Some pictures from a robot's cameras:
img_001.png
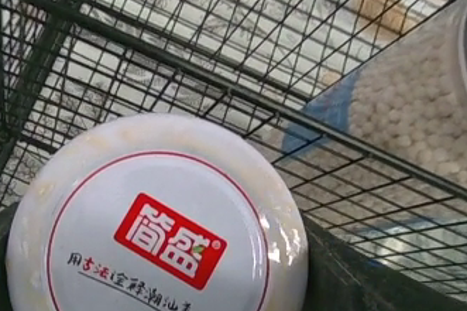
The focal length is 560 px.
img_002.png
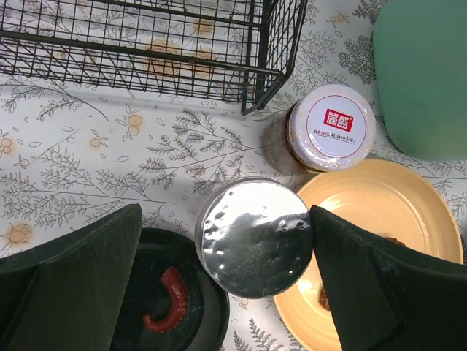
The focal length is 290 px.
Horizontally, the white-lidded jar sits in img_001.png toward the left.
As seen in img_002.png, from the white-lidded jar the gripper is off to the left.
